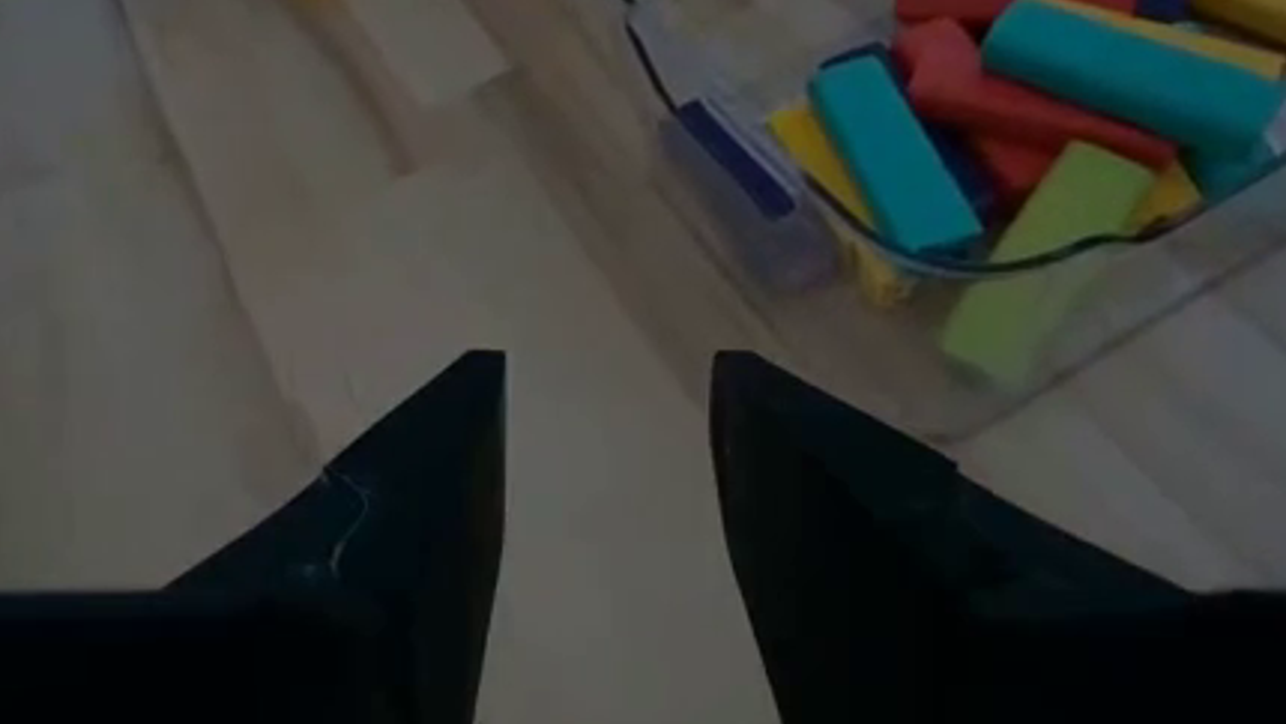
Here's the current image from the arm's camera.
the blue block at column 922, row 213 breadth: 25 mm
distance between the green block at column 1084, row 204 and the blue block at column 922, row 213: 45 mm
